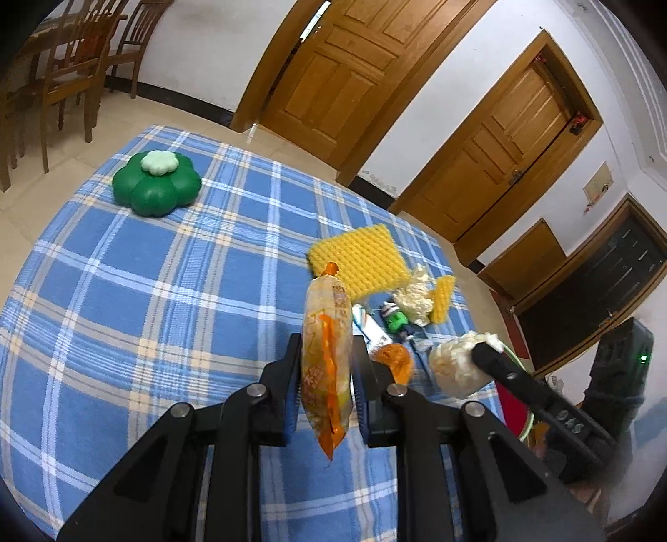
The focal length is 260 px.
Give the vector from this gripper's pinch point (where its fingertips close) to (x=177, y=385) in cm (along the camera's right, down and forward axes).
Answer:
(-9.7, 3.5, 0.0)

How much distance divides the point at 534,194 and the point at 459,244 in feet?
3.007

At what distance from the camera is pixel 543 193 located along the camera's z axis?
1506 mm

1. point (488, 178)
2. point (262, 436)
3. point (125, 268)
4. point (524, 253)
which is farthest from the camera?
point (524, 253)

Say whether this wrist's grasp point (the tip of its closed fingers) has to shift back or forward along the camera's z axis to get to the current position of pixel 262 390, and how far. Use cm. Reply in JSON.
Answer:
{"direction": "back", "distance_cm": 5.7}

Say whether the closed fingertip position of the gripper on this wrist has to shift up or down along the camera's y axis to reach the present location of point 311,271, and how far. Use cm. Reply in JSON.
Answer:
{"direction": "up", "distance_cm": 3.9}

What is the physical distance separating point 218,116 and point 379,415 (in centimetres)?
200.6

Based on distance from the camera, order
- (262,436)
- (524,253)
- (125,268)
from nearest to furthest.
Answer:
(262,436) → (125,268) → (524,253)

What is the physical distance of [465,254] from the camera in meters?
2.153

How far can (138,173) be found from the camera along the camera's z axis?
0.174m

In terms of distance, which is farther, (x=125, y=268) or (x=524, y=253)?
(x=524, y=253)

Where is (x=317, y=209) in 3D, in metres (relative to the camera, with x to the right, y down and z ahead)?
(-0.017, -0.087, 0.332)

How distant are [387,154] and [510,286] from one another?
1926 millimetres

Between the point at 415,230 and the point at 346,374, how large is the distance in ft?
1.401

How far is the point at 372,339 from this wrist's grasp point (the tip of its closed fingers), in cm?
9.3

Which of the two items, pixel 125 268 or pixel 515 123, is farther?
pixel 515 123

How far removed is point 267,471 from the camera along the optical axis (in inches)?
4.88

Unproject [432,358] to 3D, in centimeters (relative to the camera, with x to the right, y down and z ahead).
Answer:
(8.7, 7.1, 19.9)

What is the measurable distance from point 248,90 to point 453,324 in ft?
5.928

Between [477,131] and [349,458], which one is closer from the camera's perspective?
[349,458]

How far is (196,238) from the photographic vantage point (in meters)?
0.206

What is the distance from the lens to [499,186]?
1839 millimetres

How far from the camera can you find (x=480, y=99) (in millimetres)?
1173

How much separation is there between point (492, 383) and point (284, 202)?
393mm

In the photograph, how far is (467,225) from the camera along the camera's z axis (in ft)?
7.146

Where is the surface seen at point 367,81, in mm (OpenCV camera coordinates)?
(261, -1376, 1420)

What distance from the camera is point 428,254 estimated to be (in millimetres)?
435
